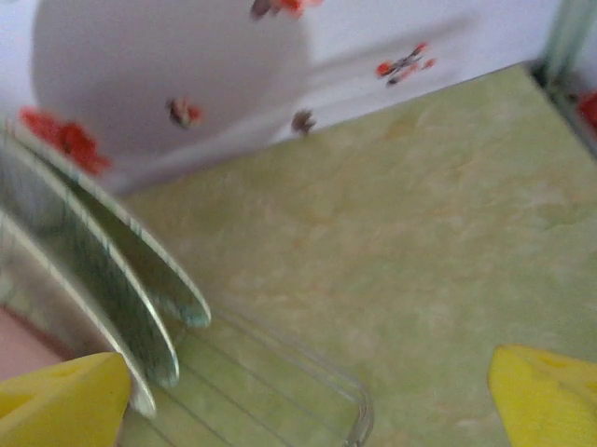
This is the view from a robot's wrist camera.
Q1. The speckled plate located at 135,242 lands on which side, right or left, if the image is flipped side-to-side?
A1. right

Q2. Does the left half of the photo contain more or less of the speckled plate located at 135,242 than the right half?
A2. more

